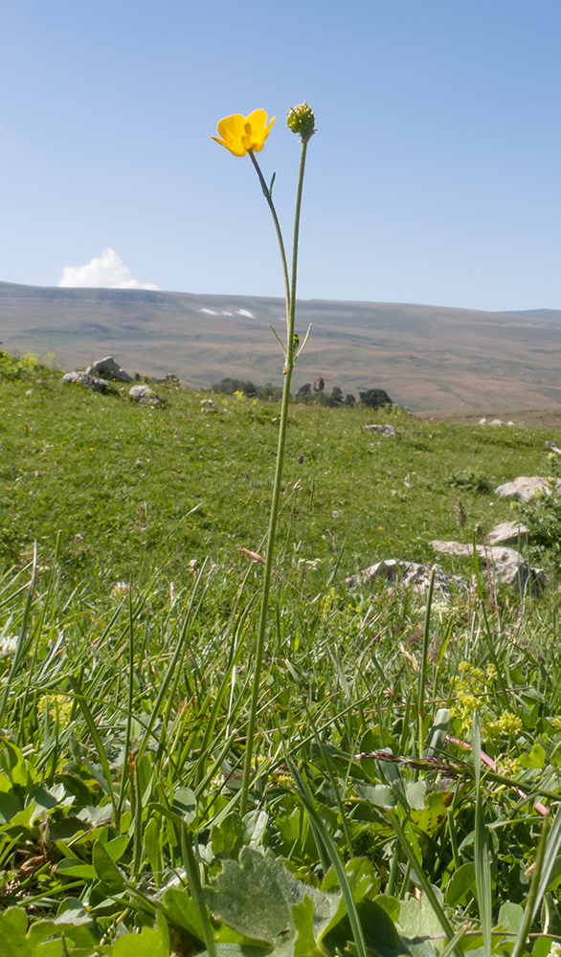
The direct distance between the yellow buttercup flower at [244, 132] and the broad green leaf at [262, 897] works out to 26 cm.
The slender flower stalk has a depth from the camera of 26 cm.
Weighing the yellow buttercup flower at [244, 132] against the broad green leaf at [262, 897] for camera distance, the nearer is the broad green leaf.
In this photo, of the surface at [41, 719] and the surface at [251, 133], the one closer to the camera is the surface at [251, 133].
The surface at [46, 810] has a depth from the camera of 27 cm.
